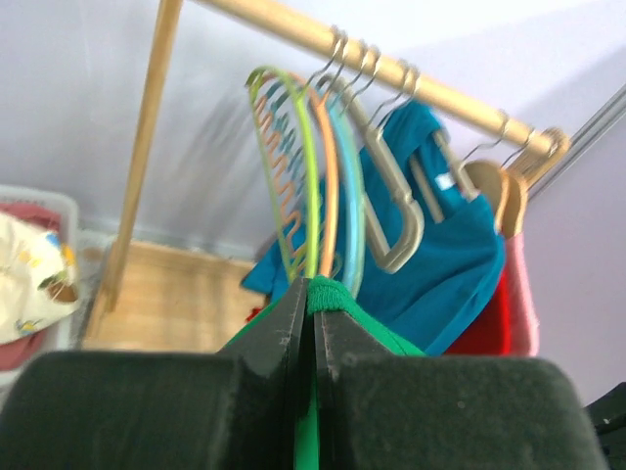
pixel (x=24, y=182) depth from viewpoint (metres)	0.720
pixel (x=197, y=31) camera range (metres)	0.581
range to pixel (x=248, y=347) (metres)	0.083
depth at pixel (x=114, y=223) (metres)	0.815
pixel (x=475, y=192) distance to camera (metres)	0.517
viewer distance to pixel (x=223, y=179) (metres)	0.790
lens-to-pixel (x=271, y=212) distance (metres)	0.879
